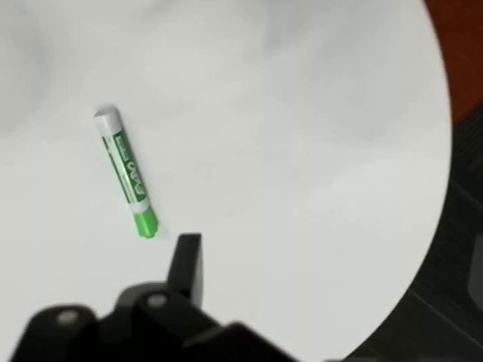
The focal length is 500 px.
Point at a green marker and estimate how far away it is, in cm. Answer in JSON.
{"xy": [109, 122], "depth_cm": 41.9}
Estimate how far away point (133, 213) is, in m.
0.455
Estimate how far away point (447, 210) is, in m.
1.268
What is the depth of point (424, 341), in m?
1.433
